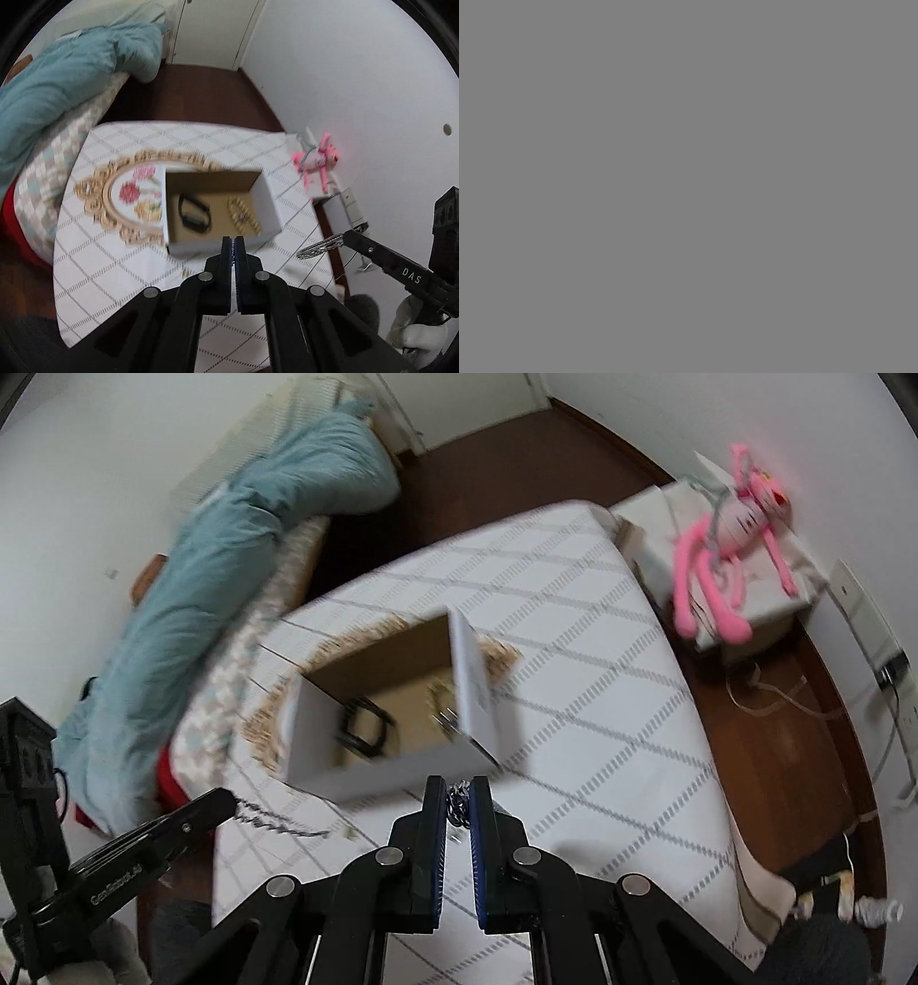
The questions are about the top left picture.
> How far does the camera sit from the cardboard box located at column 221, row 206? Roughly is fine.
335 millimeters
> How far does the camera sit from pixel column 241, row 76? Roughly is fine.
1858 millimeters
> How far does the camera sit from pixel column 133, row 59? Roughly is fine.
509 millimeters
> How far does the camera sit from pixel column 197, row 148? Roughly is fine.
397 millimeters
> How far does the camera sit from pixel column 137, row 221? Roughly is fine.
273 millimeters
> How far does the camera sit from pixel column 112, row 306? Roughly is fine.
185 millimeters
